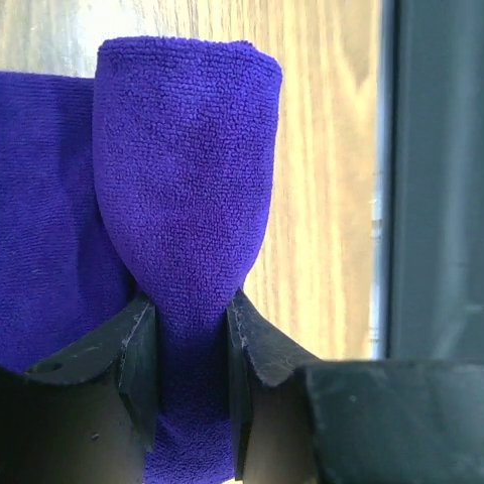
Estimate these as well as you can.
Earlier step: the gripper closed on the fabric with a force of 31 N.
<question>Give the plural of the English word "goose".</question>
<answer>Geese</answer>
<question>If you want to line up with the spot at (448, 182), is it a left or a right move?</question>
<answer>Right</answer>
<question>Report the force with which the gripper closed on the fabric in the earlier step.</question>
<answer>The gripper closed on the fabric with a force of 31 N.</answer>
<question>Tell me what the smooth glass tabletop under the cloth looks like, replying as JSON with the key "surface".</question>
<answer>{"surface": "It isn't glass; it looks like light brown wood with visible grain."}</answer>
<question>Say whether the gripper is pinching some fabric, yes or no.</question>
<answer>Yes, it is.</answer>
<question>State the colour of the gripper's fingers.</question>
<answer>Black or dark grey</answer>
